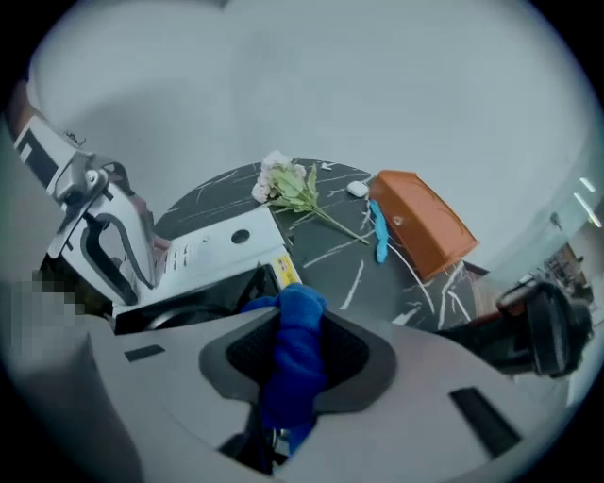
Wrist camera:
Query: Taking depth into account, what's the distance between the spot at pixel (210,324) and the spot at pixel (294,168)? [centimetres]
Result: approximately 32.6 cm
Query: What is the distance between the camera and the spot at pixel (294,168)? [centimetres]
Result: approximately 30.9 cm
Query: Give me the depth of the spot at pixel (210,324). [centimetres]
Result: approximately 6.3 cm
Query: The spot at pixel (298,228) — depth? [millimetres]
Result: approximately 285 mm
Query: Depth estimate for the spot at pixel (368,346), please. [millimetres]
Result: approximately 51 mm
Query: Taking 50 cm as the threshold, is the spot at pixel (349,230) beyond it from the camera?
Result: no
